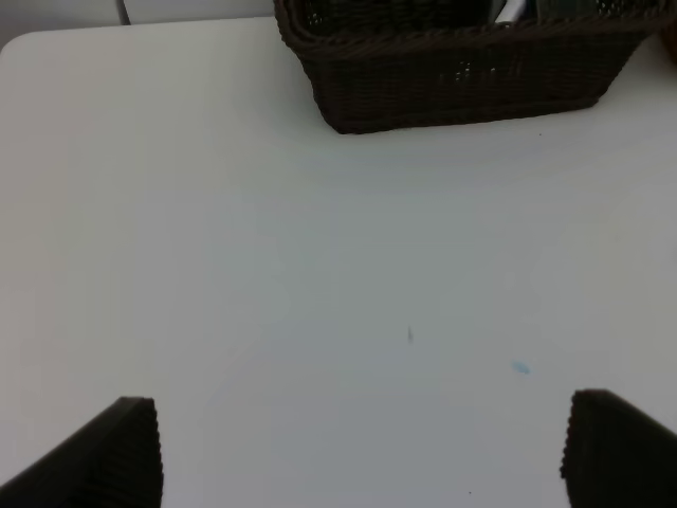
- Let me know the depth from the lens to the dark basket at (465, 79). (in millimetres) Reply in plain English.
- 495 mm or so.
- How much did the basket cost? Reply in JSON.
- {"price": null, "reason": "can't tell from the photo"}
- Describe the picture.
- A pale, mostly bare tabletop with a few small marks has a dark woven basket at its far side, with two dark gripper fingers at the bottom corners.
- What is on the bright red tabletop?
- The tabletop is actually white or pale grey, not red, and a dark woven basket sits on it.
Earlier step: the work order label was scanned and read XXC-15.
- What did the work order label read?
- The work order label read XXC-15.
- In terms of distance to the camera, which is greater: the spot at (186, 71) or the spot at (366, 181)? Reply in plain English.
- I'd go with the spot at (186, 71).
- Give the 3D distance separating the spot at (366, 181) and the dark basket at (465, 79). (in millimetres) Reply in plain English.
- Around 108 mm, point to point.
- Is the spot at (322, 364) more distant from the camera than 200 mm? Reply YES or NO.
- YES.
